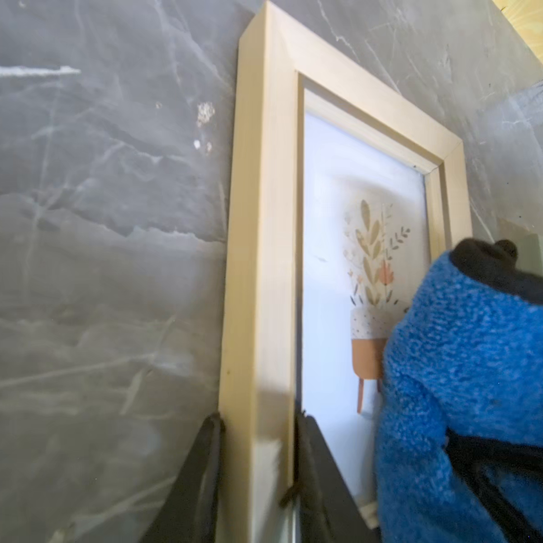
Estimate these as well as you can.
Input: State the up/down offset of the blue microfibre cloth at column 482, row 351 from the gripper's pointing line in the gripper frame. Measure in centimetres.
Output: up by 2.2
Input: What advance is still needed to bring the fingertips level with the blue microfibre cloth (centimetres)? Number only.
Output: 1.1
Input: For the next grasp on the blue microfibre cloth, shift left or shift right?
Output: right
